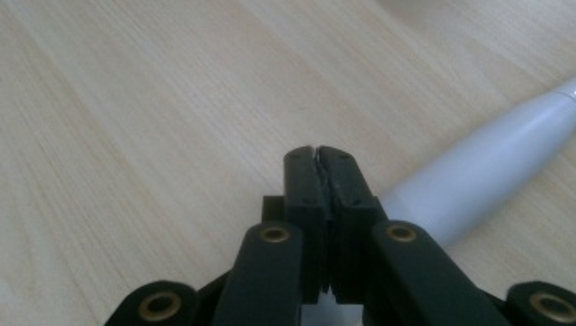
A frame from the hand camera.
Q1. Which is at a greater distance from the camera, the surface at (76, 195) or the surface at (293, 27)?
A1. the surface at (293, 27)

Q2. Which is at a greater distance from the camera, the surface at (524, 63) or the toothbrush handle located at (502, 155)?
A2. the surface at (524, 63)

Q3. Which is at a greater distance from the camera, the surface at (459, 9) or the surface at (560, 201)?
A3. the surface at (459, 9)

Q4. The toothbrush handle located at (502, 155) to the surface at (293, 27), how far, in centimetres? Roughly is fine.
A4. approximately 10 centimetres

